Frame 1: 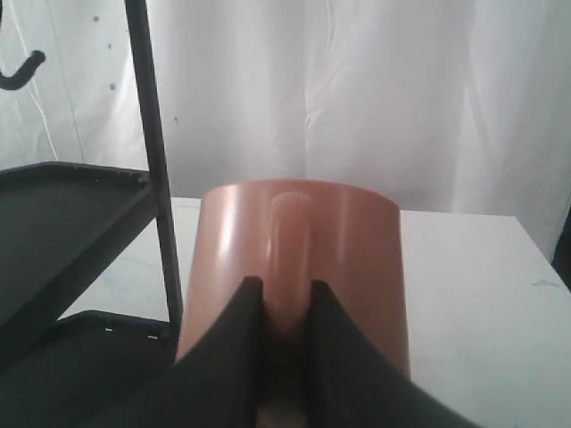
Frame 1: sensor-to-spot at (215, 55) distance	643 mm.
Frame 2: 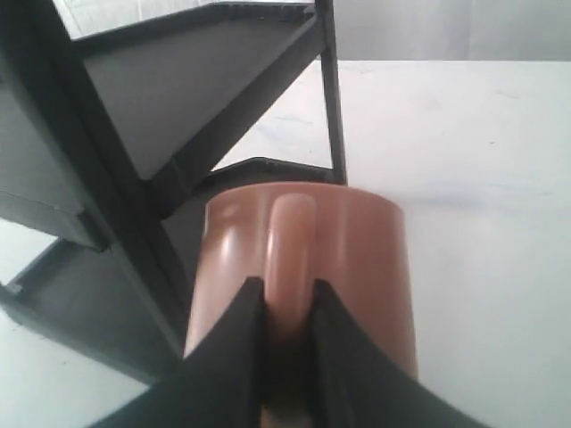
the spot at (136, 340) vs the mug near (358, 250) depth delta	219 mm.
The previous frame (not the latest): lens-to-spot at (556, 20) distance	564 mm.
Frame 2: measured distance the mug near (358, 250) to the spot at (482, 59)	629 mm.
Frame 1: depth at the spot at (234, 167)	724 mm.
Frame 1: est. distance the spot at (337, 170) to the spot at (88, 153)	427 mm.
